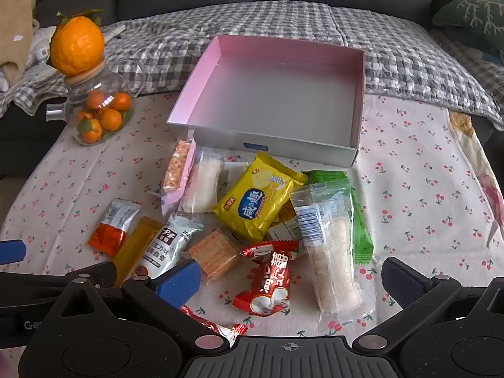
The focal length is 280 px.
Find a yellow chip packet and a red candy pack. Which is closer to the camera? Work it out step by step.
Yellow chip packet: at (249, 209), depth ≈ 27.1 cm
Red candy pack: at (267, 296), depth ≈ 22.6 cm
Depths: 22.6 < 27.1
Closer: red candy pack
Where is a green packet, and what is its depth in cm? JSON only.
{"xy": [362, 242], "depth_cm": 25.0}
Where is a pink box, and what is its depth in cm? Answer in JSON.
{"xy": [286, 97], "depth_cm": 40.7}
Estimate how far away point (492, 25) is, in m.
0.479
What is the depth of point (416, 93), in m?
0.437
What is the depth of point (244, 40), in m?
0.415
